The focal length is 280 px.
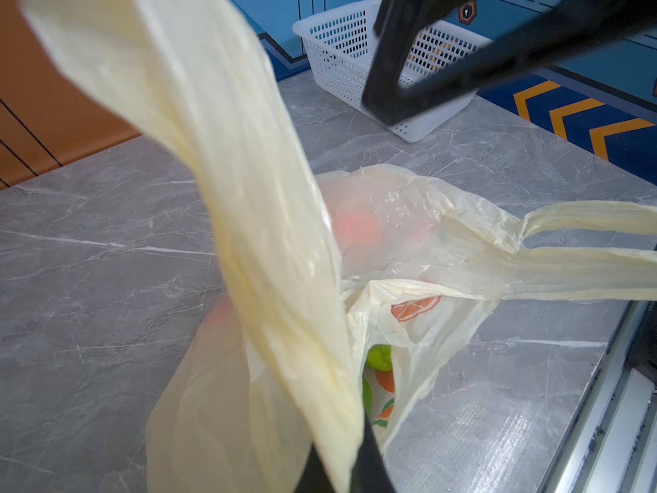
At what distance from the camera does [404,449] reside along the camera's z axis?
0.853 feet

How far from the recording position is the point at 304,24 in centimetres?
54.5

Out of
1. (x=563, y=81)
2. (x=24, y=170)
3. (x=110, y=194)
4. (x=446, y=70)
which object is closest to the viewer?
(x=446, y=70)

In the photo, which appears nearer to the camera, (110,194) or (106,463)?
(106,463)

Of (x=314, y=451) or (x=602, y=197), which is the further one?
(x=602, y=197)

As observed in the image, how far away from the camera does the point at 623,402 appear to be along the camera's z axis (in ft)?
0.91

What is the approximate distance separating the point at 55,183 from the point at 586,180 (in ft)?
2.85

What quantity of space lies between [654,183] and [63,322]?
952mm

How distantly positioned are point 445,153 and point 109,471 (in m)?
0.58

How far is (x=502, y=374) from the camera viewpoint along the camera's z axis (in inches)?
11.46

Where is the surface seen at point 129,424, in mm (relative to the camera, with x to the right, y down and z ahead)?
(-187, 158, 278)

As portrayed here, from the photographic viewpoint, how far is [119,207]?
0.43 metres

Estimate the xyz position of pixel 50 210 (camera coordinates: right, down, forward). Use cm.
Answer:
(-40.1, -5.0, 42.5)

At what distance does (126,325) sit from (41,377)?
0.266 ft

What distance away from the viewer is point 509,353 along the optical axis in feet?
0.99

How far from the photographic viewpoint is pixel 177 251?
1.256 feet

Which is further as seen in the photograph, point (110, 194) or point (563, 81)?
point (563, 81)

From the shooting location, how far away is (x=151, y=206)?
0.43 meters

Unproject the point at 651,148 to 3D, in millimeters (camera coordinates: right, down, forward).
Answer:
(598, -170, 471)

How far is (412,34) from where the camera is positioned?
79 millimetres

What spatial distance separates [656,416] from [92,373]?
1.916 ft

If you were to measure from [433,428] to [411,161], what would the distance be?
0.37 metres

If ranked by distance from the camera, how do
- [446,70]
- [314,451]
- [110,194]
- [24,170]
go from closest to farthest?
[314,451], [446,70], [110,194], [24,170]
